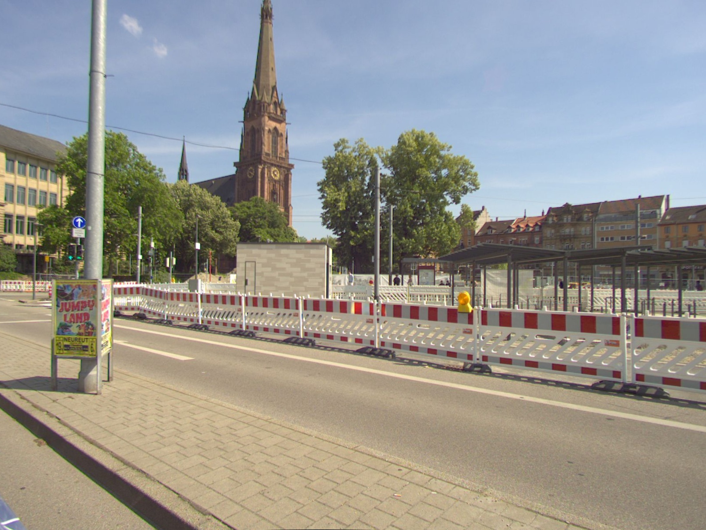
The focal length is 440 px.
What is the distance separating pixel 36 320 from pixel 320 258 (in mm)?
10467

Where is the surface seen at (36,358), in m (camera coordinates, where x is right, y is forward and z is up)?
(-5.05, 6.72, -1.46)

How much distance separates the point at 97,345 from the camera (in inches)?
361

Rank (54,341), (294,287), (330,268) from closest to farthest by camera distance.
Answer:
(54,341) < (294,287) < (330,268)

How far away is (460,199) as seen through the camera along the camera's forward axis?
189 ft

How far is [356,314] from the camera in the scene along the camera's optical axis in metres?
9.42

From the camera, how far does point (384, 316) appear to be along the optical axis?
29.7ft

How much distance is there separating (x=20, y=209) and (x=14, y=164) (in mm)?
6400

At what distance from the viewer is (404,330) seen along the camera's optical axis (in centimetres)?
1504

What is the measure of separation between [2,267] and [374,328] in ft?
175

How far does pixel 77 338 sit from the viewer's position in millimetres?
10102

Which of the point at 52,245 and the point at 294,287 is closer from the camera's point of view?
the point at 294,287

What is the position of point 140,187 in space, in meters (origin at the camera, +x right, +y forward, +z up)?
(-27.42, 55.10, 9.73)

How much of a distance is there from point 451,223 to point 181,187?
41.0 m

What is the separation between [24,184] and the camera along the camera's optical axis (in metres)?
64.0

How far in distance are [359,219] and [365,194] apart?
12.1 ft

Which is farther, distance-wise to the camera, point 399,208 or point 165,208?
point 165,208

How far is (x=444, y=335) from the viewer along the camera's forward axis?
13.7 m

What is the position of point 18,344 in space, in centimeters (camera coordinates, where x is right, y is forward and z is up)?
(-649, 816, -151)

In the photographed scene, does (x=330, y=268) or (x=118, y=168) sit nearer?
(x=330, y=268)

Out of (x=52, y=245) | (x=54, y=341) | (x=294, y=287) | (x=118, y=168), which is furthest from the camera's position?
(x=118, y=168)

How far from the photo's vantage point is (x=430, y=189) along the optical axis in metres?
57.3

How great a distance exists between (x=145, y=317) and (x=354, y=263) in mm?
47009
